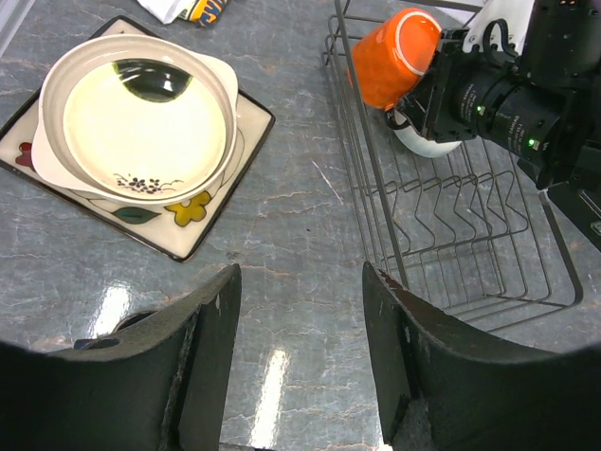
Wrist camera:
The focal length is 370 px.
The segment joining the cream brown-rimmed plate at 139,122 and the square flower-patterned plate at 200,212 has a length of 11.1 cm.
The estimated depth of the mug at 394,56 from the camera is 38.4 cm.
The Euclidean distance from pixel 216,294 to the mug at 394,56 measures 36.0 cm.
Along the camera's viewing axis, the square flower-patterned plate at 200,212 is 39.7 cm out.
